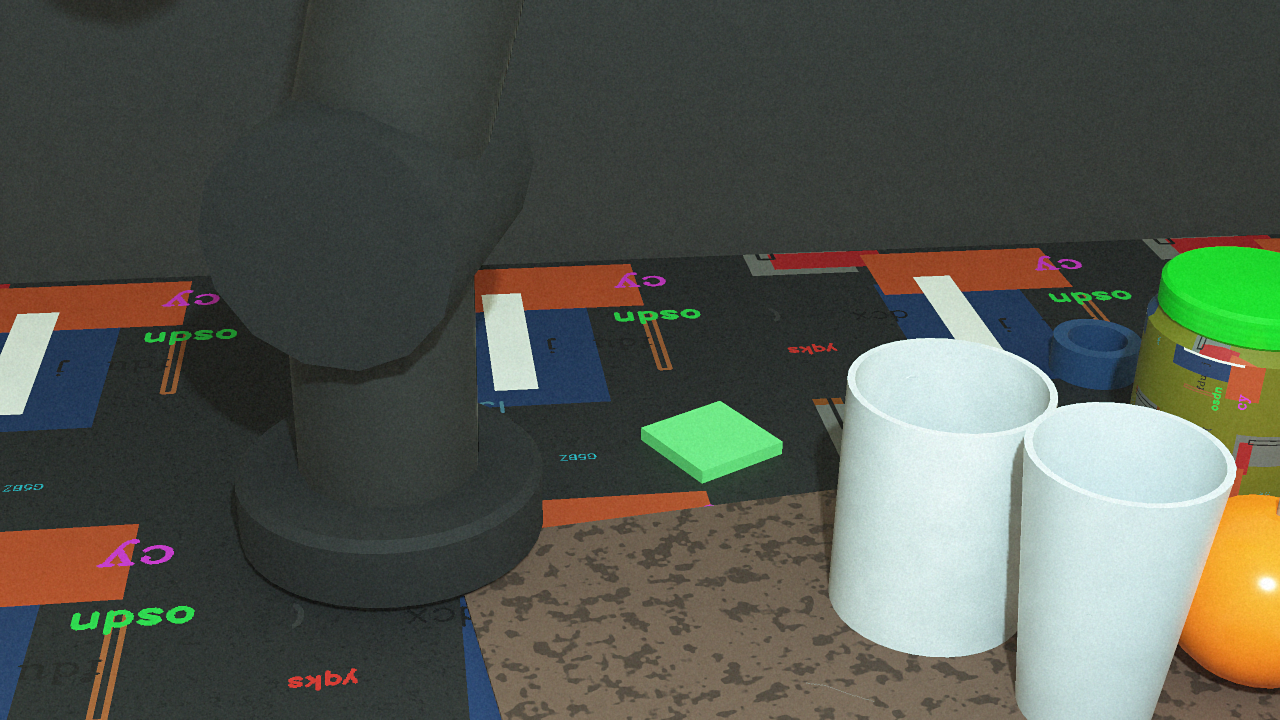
**Question:** is the mug at (933, 494) more distant from the lens than the tile at (711, 441)
1) No
2) Yes
**Answer:** 1

**Question:** What distance separates the cup at (1111, 555) from the camera?
1) 95.8 centimeters
2) 58.4 centimeters
**Answer:** 2

**Question:** Range to pixel (1161, 254)?
1) 105.1 centimeters
2) 52.7 centimeters
**Answer:** 1

**Question:** distance from camera to pixel (823, 226)?
1) 118.7 centimeters
2) 54.0 centimeters
**Answer:** 1

